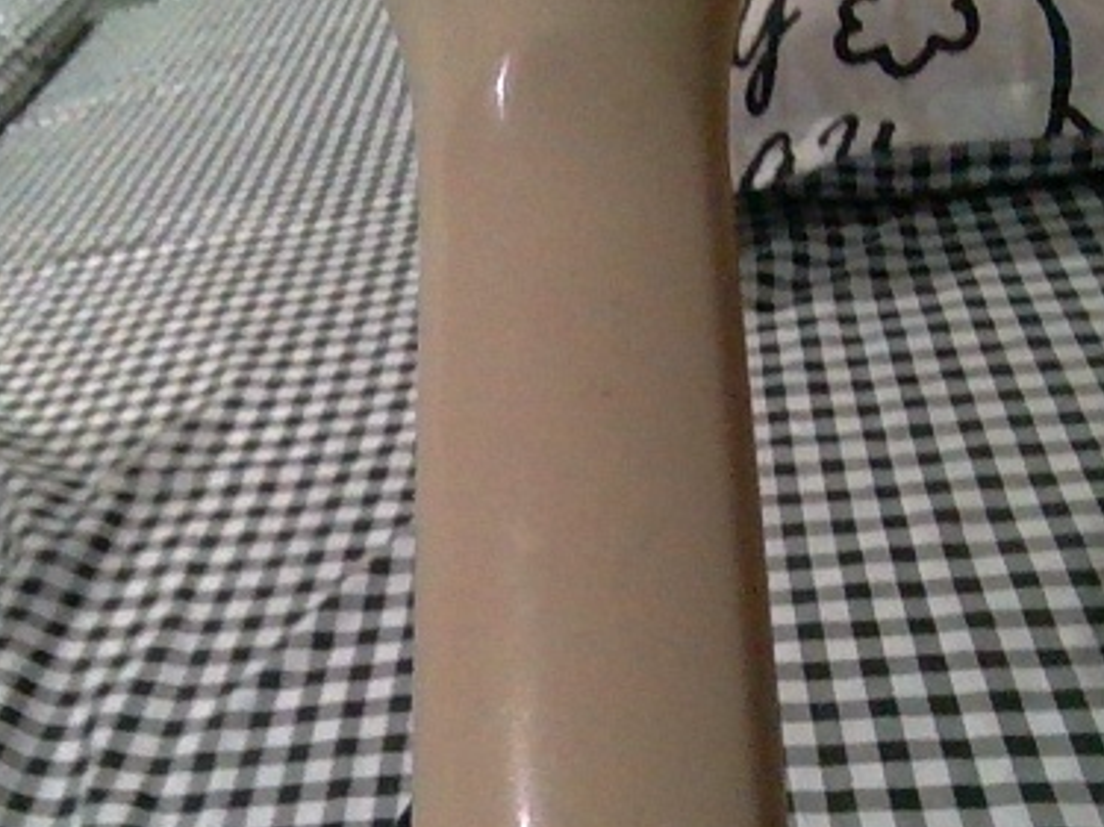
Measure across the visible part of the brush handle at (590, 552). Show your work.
Actual span ≈ 2.3 cm
Endpoints: (419, 558), (761, 547)
Span in the image = √((761 − 419)² + (558 − 547)²) = 342 px
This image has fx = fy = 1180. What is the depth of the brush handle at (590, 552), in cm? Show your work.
Distance from the camera = focal length × actual span / span in the image = 1180 × 2.3 / 342 = 7.9 cm
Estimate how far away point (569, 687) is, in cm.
7.3
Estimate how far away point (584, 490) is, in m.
0.077
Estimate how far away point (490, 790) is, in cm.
7.3
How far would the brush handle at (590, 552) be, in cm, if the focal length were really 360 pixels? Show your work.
Distance from the camera = focal length × actual span / span in the image = 360 × 2.3 / 342 = 2.4 cm
